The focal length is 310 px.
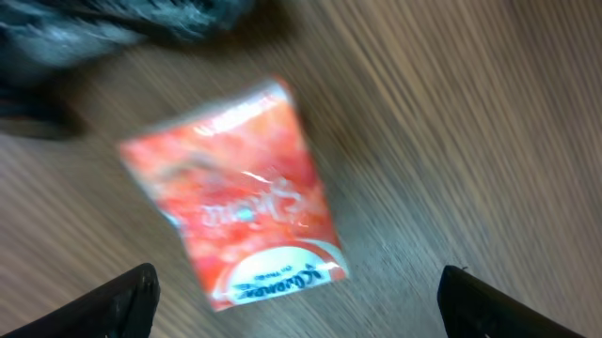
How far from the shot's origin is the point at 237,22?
0.348 ft

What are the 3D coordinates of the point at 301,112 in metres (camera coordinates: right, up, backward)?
(0.001, 0.022, -0.118)

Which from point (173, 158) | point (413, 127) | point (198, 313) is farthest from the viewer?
point (198, 313)

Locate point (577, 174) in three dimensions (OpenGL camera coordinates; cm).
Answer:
(12.3, -0.3, -13.3)

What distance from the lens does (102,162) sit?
4.83 inches

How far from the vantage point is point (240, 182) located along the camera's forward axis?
0.308ft

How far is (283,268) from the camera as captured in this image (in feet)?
0.345

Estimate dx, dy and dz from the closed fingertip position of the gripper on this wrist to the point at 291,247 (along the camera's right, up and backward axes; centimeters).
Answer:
(-0.2, 0.8, -0.8)

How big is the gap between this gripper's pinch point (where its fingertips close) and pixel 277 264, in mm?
12

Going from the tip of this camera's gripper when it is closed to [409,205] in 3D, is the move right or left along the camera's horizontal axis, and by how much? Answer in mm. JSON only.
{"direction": "right", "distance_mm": 49}

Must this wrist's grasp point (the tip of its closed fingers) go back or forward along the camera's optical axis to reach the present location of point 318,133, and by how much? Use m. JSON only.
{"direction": "forward", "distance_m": 0.026}

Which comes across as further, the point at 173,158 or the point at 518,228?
the point at 518,228

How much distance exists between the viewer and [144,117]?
0.384ft

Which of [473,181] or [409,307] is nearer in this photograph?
[473,181]

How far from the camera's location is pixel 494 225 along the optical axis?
140 millimetres

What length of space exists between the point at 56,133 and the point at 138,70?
0.140 feet

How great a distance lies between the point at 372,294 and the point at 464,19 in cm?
12.6

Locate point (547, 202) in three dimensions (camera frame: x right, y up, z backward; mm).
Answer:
(114, -16, -137)

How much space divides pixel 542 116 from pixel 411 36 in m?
0.066

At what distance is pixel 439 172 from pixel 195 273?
0.393ft

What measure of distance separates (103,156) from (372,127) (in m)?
0.108

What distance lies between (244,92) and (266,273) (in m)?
0.067

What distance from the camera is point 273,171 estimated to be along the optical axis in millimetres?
94

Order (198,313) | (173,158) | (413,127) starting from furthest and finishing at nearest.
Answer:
1. (198,313)
2. (413,127)
3. (173,158)

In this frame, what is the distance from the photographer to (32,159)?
0.121 meters

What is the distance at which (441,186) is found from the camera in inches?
5.20

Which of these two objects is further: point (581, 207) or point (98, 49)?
point (581, 207)
